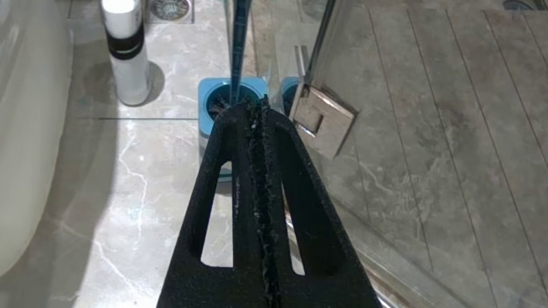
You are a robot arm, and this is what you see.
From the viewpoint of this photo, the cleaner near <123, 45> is 69 centimetres away.
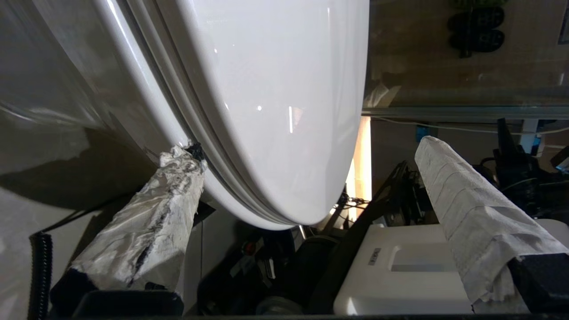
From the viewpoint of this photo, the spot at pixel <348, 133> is 39 centimetres away.
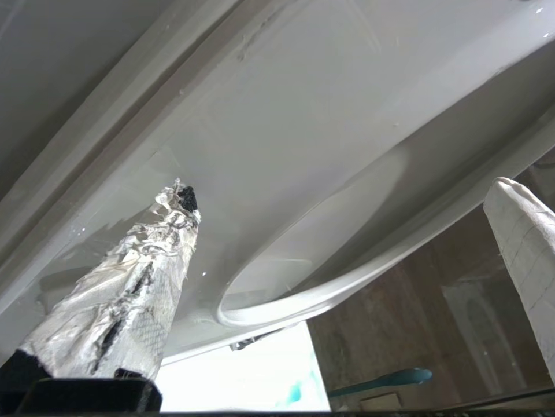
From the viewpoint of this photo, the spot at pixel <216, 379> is 38 centimetres away.
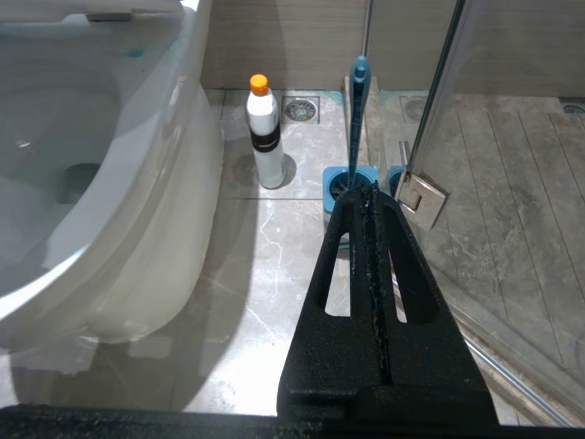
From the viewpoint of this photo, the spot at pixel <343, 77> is 92 centimetres away.
